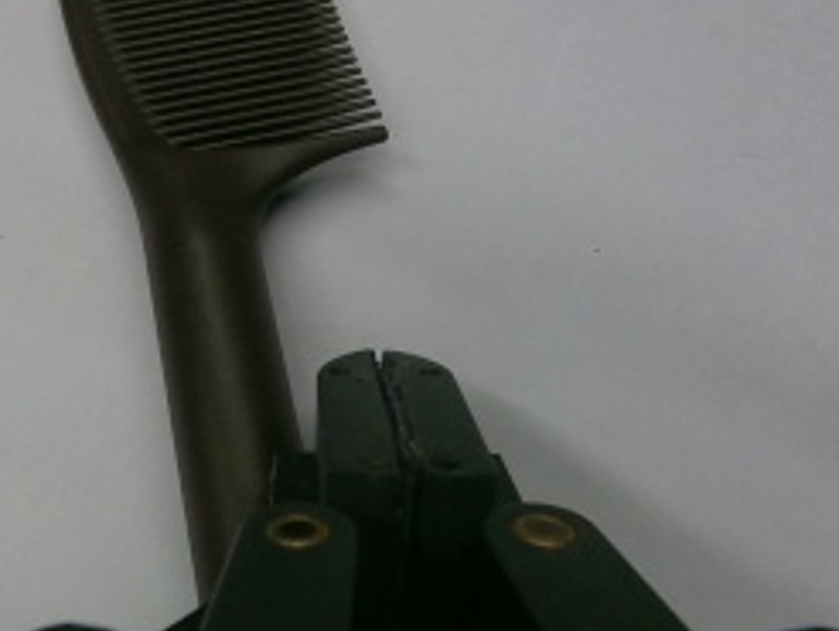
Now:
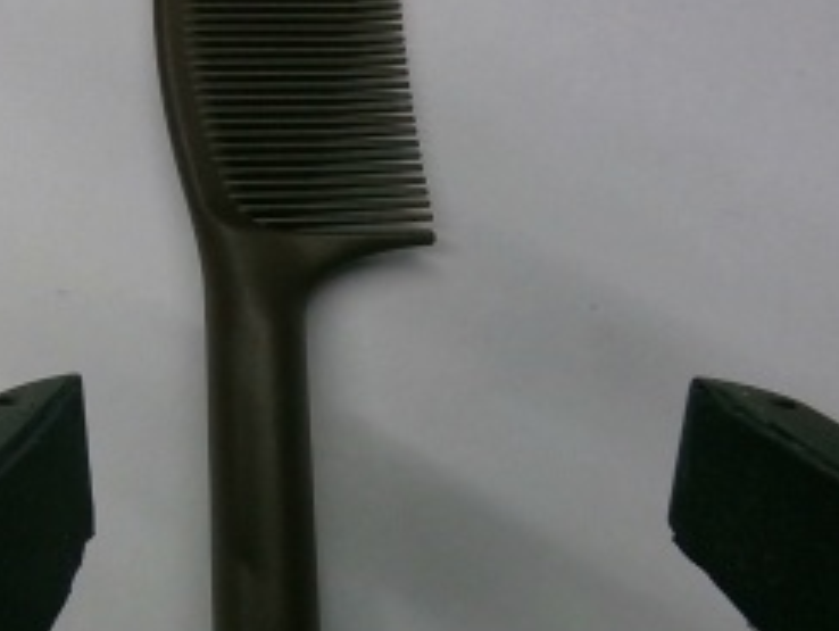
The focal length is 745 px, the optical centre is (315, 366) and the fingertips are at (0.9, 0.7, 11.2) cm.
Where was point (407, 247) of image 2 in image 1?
[359, 151]
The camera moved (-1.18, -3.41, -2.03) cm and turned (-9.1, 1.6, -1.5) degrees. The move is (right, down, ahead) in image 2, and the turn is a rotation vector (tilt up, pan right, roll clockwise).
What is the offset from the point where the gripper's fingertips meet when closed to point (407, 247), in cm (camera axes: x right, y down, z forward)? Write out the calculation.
Match in image 1: (359, 151)
Lens distortion: small
Corrected for the turn = (359, 151) rotated by (9.1, -1.6, 1.5) degrees = (348, 17)
Parallax in y = 17 − 247 = -230 px
Pixels from centre = 17 − 366 = -349 px
Depth = (focal length × move down − pixels from centre × move ahead) / parallax = (745 × (-3.41) − (-349) × (-2.03)) / (-230) = (-2540.45 − 708.47) / (-230) = -3248.92 / (-230) = 14.1 cm
Right of the camera = (x − centre x) × depth / focal length = (407 − 315) × 14.1 / 745 = 1.7 cm
Down from the camera = (y − centre y) × depth / focal length = (247 − 366) × 14.1 / 745 = -2.3 cm
Offset = (right, down, depth) − fingertips = (1.7, -2.3, 14.1) − (0.9, 0.7, 11.2) = (0.8, -3.0, 2.9) cm
Between the fingers? no
